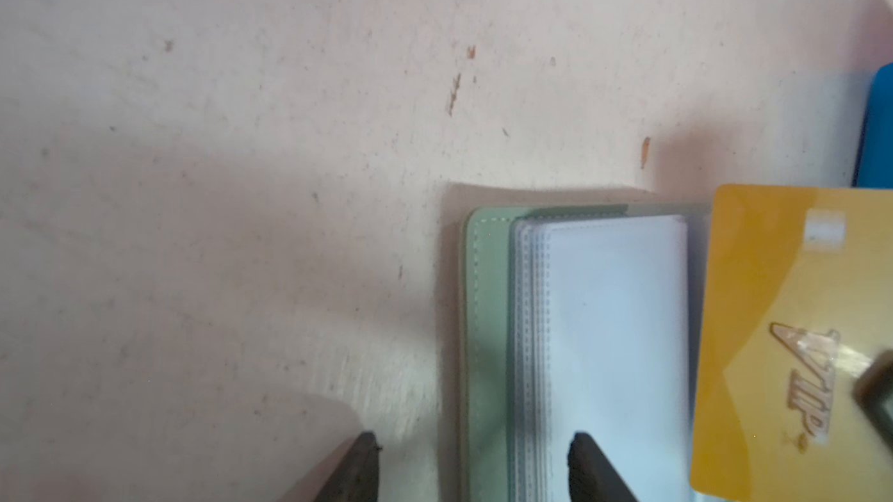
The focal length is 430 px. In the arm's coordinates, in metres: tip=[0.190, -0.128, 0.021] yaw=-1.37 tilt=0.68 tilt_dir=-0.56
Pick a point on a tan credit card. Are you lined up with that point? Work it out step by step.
Tan credit card: at (831, 283)
Where the gripper would land if lowered vertically: (447, 441)
Gap right in the picture ~ 0.092 m
Gap up in the picture ~ 0.035 m
Picture right, in the arm's axes = (cos(yaw), sin(yaw)) = (cos(-1.37), sin(-1.37)) = (0.199, -0.980)
Picture up, in the arm's axes = (-sin(yaw), cos(yaw)) = (0.980, 0.199)
Move = gap right * picture right + gap up * picture up = 0.092 * (0.199, -0.980) + 0.035 * (0.980, 0.199) = (0.053, -0.083) m
New position = tip + move = (0.190, -0.128) + (0.053, -0.083) = (0.243, -0.211) m
Distance to move = sqrt(0.053**2 + (-0.083)**2) = 0.098 m
Lined up (within 0.02 m)? 0.098 >= 0.02, so no
